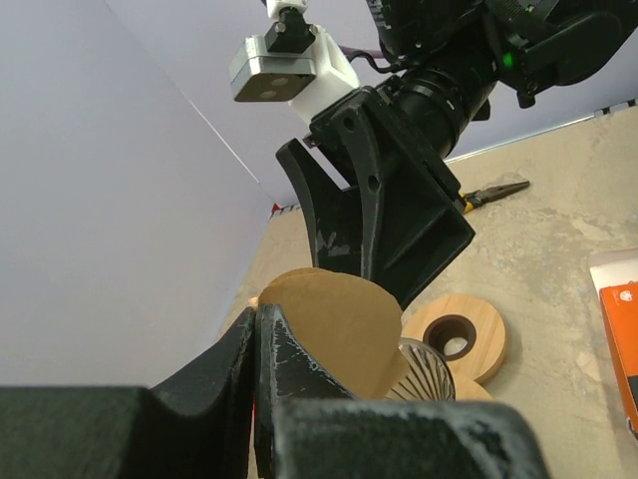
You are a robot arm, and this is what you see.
Operator: What's the depth of the spot at (284,303) in this frame? In centimeters, please. No need to be exact.
Robot: 16 cm
Operator: I need the depth offset of the spot at (264,184) relative to the spot at (32,293), please. In centimeters, please. No need to be exact.
Robot: 44 cm
Operator: The spot at (488,386) to the spot at (302,258), how far? In centimeters, please. No need to be exact.
Robot: 42 cm
Operator: Judge whether the spot at (423,113) lies more than 10 cm away from the camera.
Robot: yes
Operator: What is the depth value of the spot at (490,357)? In centimeters, please. No need to be exact.
Robot: 46 cm
